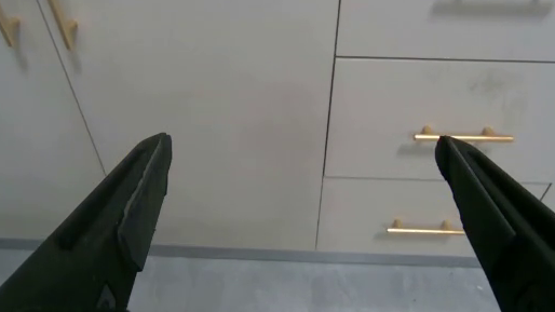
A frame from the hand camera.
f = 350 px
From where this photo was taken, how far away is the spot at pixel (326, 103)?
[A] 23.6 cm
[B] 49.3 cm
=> [B]
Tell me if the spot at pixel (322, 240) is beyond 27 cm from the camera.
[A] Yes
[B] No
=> [A]
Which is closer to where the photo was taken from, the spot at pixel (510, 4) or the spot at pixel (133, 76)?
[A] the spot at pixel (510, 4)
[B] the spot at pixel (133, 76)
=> [A]
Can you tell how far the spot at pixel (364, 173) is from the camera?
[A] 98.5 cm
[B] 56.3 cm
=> [B]
